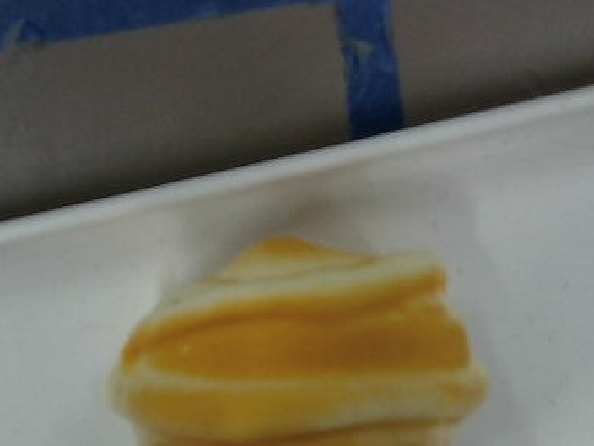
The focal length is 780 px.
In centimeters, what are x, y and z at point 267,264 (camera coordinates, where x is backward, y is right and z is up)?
(-13.4, -0.5, -0.7)

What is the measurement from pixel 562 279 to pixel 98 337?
0.293ft

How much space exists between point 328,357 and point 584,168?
0.066 m

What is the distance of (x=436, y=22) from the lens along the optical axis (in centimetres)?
14.6

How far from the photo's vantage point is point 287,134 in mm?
147

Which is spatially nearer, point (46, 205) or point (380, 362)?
point (380, 362)

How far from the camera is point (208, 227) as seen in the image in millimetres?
144

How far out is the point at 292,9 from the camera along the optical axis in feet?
0.468

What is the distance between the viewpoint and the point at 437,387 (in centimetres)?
11.9

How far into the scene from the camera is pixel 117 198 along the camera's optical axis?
13.9 centimetres

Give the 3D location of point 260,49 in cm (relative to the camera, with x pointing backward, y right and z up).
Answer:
(-14.3, -0.7, 3.1)

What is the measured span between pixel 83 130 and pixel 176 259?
0.095ft

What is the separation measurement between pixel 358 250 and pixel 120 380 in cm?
5.0

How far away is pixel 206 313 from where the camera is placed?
12.3cm

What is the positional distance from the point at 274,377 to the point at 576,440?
78 millimetres

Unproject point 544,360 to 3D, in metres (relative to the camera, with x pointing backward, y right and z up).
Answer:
(-0.157, 0.048, -0.027)

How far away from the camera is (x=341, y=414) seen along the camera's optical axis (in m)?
0.114

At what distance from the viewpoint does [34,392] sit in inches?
5.75

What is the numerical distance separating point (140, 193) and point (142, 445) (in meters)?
0.045

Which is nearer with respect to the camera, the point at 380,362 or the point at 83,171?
the point at 380,362

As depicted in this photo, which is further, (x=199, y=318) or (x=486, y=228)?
(x=486, y=228)
